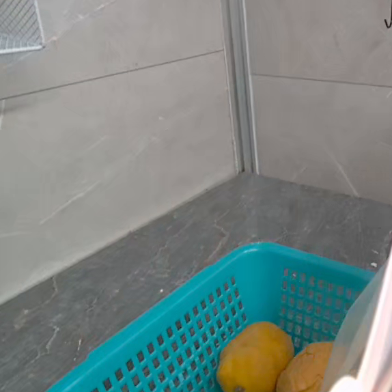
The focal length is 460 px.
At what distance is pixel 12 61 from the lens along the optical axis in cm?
67.1

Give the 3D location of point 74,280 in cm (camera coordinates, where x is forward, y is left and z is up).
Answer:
(69.1, 15.4, -11.0)

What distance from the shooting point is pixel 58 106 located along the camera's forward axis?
2.364 feet

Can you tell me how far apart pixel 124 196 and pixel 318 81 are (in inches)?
15.57

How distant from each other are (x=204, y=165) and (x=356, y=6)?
0.401 m

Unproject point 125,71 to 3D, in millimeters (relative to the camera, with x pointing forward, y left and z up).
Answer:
(785, 98, 182)

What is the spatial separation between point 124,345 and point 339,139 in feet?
1.986

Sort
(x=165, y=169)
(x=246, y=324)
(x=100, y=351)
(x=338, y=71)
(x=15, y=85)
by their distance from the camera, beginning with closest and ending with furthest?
(x=100, y=351), (x=246, y=324), (x=15, y=85), (x=338, y=71), (x=165, y=169)

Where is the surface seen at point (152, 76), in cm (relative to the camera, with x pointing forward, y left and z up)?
(82.2, 6.2, 18.6)

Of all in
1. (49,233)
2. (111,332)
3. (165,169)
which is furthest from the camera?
(165,169)

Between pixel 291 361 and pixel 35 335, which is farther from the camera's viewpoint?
pixel 35 335

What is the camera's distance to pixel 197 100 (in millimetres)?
900

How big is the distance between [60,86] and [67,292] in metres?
0.267

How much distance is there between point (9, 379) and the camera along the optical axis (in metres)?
0.540

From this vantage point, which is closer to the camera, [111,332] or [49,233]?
[111,332]

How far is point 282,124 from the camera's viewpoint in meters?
0.933

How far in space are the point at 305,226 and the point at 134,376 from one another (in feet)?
1.364

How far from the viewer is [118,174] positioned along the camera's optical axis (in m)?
0.806

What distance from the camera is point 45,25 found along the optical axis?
2.266 feet

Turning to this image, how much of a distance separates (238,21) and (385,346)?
0.897 metres

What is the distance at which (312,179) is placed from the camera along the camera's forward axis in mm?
929

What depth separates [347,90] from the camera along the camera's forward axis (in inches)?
31.63

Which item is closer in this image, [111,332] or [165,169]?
[111,332]
